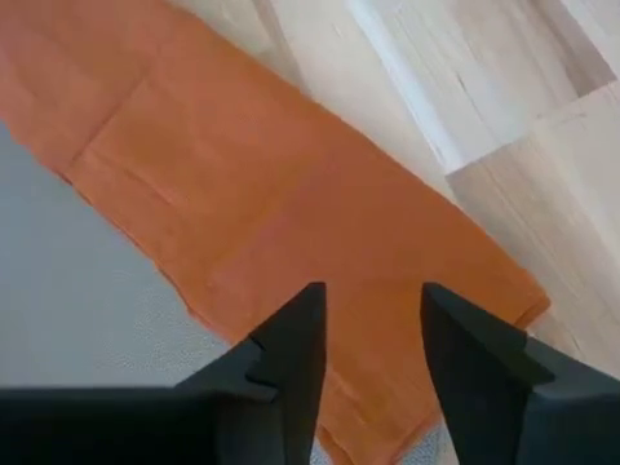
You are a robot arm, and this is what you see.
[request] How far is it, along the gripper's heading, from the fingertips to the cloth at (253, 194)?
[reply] Something like 10.0 centimeters.
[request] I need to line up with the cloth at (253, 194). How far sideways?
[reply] Roughly 5.2 centimeters left for the cloth at (253, 194).
